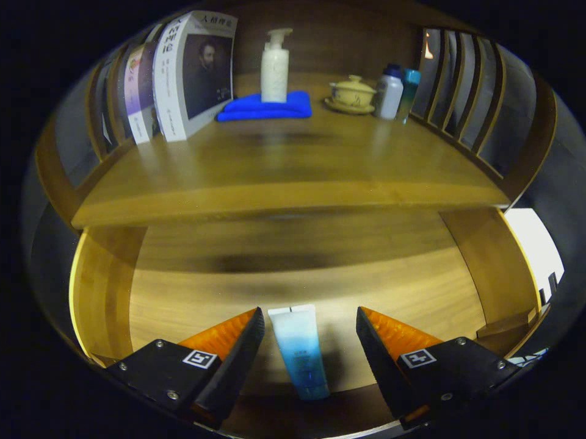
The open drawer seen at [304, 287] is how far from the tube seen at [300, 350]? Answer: 0.080 m
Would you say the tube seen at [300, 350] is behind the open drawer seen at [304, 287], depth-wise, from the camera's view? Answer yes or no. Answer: No
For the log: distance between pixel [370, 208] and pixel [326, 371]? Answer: 0.188 m
